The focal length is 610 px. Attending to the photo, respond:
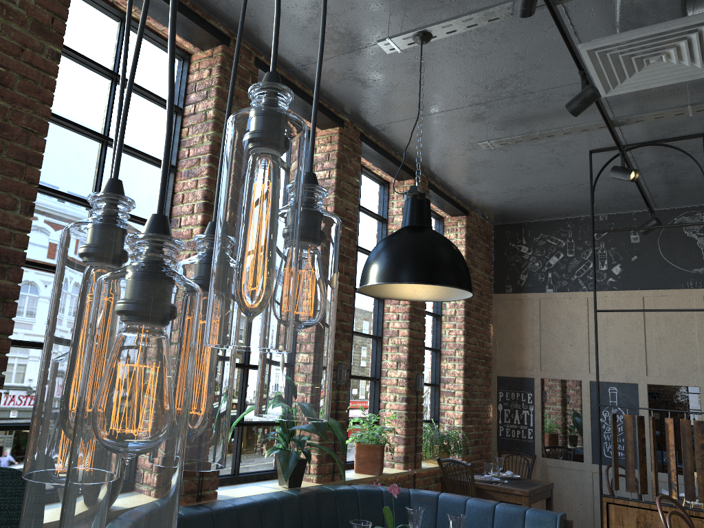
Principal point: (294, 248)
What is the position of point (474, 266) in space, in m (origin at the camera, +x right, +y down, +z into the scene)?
(1.86, 0.19, 6.25)

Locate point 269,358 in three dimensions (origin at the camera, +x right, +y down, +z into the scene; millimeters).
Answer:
(-25, 111, 611)

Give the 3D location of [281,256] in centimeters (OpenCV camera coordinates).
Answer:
(-1, 1, 52)

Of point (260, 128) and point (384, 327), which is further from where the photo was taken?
point (384, 327)

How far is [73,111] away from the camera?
287 cm

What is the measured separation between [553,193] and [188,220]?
391 centimetres

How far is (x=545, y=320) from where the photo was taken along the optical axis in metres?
6.26

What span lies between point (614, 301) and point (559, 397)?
1.09m

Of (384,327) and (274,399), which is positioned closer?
(274,399)

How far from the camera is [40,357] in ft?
8.70

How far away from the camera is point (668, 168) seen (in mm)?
4892

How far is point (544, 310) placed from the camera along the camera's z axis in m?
6.28

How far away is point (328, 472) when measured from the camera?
3863mm

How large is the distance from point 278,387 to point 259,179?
0.69 feet

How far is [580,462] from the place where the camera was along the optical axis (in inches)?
228

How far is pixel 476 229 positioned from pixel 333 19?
3.70 metres

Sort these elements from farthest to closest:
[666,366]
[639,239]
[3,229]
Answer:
1. [639,239]
2. [666,366]
3. [3,229]

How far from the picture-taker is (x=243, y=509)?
2.97 m

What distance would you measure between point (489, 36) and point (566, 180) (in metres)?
2.49

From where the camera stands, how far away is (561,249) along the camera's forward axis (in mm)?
6335

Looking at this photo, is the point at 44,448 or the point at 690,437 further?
the point at 690,437

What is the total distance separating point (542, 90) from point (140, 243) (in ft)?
12.7

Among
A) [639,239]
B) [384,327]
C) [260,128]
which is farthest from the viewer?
[639,239]
